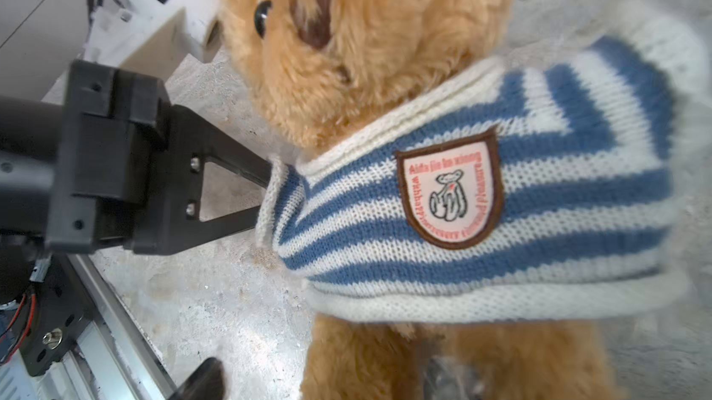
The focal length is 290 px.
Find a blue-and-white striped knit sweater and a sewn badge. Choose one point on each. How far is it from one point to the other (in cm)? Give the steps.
Blue-and-white striped knit sweater: at (568, 258), depth ≈ 7.6 cm
Sewn badge: at (450, 182), depth ≈ 8.7 cm
Offset across the image ≈ 3.3 cm
Depth offset = 8.7 − 7.6 = 1.1 cm
Distance = √(offset across the image² + depth offset²) = √(3.3² + 1.1²) = 3.5 cm
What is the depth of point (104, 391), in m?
0.234
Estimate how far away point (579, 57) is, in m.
0.087
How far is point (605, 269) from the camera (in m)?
0.074
